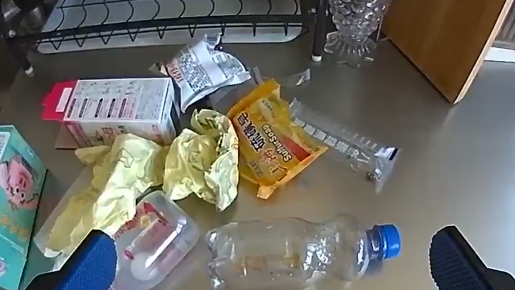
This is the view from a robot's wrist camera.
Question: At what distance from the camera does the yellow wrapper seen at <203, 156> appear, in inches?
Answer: 13.7

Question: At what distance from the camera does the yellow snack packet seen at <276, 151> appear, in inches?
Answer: 14.2

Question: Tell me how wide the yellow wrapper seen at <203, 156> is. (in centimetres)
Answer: 6.4

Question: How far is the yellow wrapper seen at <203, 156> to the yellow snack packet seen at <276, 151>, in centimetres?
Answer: 6.8

